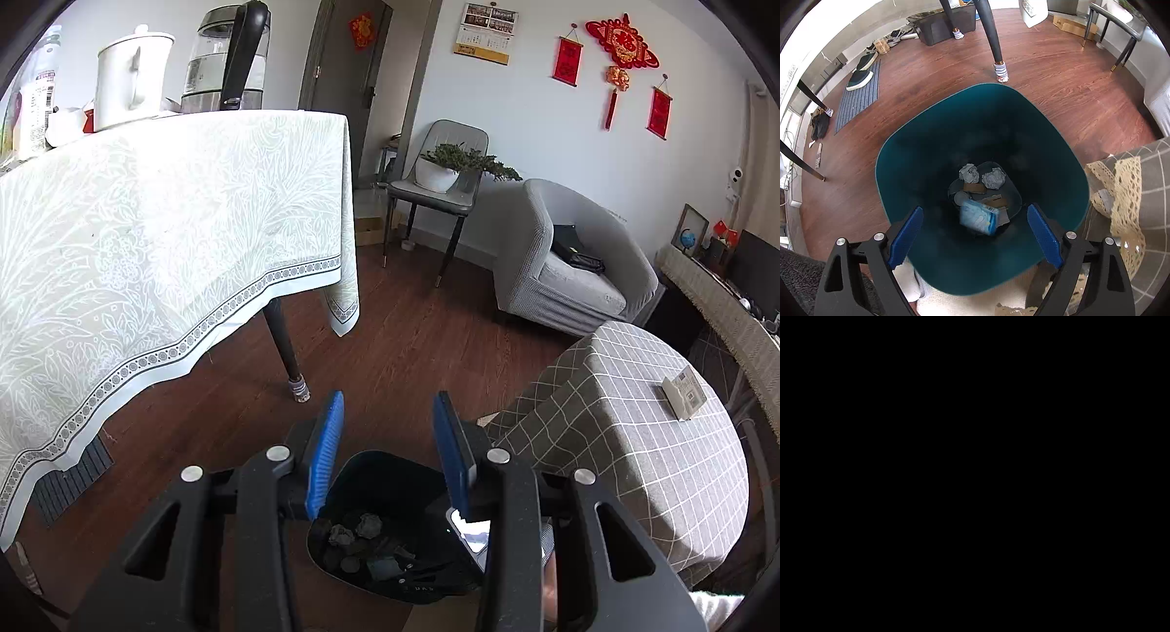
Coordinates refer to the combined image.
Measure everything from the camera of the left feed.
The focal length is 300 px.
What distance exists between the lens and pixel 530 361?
1.141 meters

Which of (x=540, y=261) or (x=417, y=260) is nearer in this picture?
(x=540, y=261)

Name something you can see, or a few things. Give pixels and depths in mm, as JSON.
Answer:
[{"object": "bin", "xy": [390, 469], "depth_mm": 462}]

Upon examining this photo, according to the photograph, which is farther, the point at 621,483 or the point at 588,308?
the point at 588,308

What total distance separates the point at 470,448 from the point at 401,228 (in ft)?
6.100

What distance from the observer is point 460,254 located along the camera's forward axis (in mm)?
1810

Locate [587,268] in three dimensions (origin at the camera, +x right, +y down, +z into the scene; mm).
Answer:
(934, -250, 1153)

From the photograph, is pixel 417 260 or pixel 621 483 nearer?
pixel 621 483

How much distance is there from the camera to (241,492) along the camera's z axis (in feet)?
0.206

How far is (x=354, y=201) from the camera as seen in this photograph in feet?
7.965

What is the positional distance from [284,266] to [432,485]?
42.9 centimetres

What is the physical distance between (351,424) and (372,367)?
228 millimetres

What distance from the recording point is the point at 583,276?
1.088m

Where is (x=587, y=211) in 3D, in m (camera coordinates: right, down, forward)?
(1.090, -0.609, 1.282)

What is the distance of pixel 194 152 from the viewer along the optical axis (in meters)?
0.207

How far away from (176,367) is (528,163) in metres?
1.772

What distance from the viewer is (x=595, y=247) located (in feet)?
4.151

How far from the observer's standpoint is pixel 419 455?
2.435 feet
